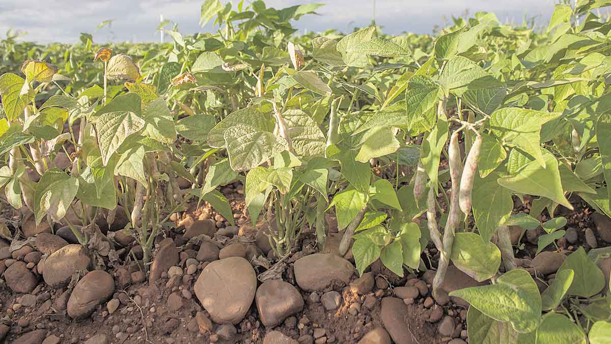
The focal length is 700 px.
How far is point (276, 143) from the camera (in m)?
0.875
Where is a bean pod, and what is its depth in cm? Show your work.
Pixel: (469, 176)
Endpoints: (462, 212), (477, 134)
Size in pixels = √((477 − 462)² + (212 − 134)²) = 79 px
Real size ≈ 9.3 cm
Distance = focal length × real size / size in pixels = 700 × 9.3 / 79 = 82.4 cm
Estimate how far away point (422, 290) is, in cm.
102.4
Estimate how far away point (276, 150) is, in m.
0.868
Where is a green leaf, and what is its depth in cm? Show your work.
Pixel: (508, 300)
Endpoints: (449, 293), (540, 307)
Size in pixels = √((540 − 449)² + (307 − 293)²) = 92 px
Real size ≈ 10.8 cm
Distance = focal length × real size / size in pixels = 700 × 10.8 / 92 = 82.2 cm
